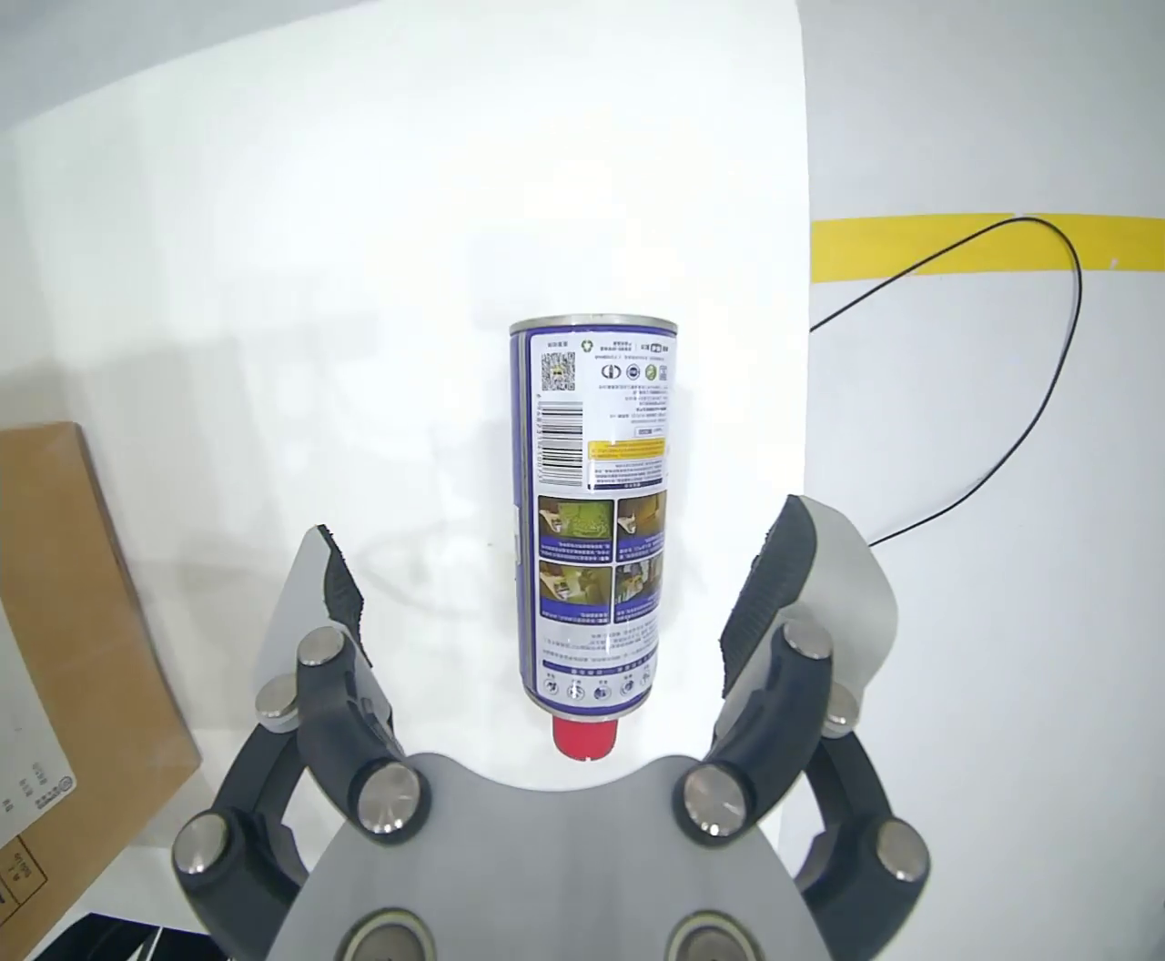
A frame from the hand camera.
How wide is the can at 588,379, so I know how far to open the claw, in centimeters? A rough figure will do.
6 cm
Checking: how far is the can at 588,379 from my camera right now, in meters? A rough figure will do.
0.15 m
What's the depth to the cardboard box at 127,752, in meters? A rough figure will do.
0.24 m
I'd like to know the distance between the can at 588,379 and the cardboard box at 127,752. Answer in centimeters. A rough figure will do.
33 cm
